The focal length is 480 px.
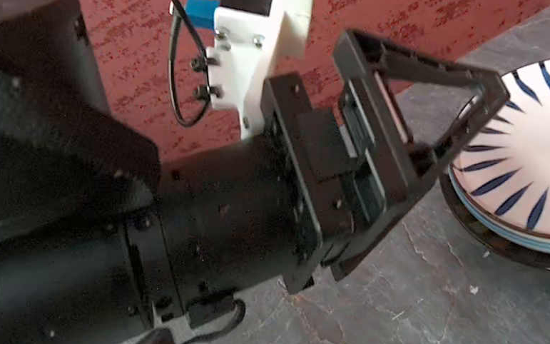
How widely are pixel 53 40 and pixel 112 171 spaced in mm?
43

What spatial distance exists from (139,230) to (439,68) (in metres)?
0.125

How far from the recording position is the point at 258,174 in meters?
0.200

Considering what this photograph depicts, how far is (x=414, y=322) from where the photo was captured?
34.3 cm

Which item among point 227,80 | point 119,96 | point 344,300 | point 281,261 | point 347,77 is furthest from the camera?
point 119,96

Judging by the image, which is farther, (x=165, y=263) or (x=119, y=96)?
(x=119, y=96)

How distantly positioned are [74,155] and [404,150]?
0.332 ft

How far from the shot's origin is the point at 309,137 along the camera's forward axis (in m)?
0.181

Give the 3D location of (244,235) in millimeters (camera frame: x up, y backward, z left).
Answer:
(-21, -195, 9)

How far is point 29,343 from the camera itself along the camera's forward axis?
0.184m

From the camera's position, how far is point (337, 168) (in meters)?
0.177

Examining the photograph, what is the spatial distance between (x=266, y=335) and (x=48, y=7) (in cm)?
29.5

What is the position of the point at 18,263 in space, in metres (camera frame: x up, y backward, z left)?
(-0.024, -0.184, 0.076)

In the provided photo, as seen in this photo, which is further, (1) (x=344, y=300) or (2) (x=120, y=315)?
(1) (x=344, y=300)

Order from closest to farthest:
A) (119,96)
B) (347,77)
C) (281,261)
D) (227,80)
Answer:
(347,77) < (281,261) < (227,80) < (119,96)

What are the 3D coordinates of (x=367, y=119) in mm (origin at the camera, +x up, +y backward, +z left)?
(17, -164, -32)

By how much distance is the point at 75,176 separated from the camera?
17.0 cm

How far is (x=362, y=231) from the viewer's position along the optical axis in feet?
0.573

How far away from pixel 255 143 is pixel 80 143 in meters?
0.066

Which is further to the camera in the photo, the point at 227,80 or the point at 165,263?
the point at 227,80

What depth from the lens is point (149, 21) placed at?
1.631 feet

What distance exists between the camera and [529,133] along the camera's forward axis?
37.3cm

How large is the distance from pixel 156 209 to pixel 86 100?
0.044 meters
